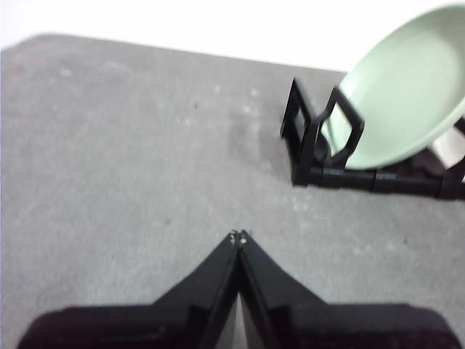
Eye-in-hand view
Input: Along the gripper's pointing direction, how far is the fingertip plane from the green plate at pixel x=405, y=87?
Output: Looks like 270 mm.
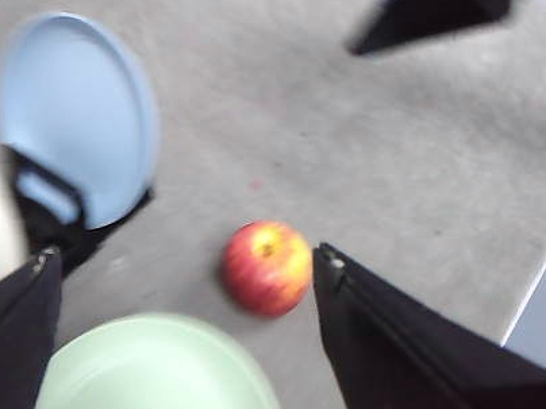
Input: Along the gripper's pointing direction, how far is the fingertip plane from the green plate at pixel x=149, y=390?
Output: Looks like 267 mm.
